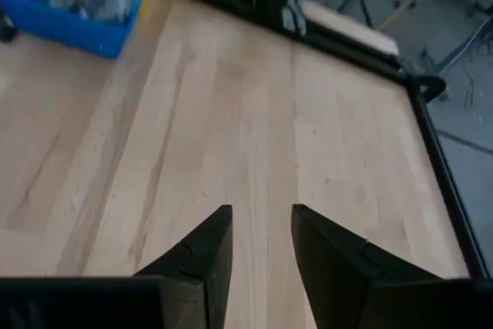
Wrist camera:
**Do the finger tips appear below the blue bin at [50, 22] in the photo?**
Yes.

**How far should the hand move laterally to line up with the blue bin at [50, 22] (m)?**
Around 0.230 m to the left.

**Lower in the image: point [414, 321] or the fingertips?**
In the image, point [414, 321] appears lower than the fingertips.

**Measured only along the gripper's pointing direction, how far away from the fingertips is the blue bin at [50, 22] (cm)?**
The blue bin at [50, 22]: 29.5 cm.

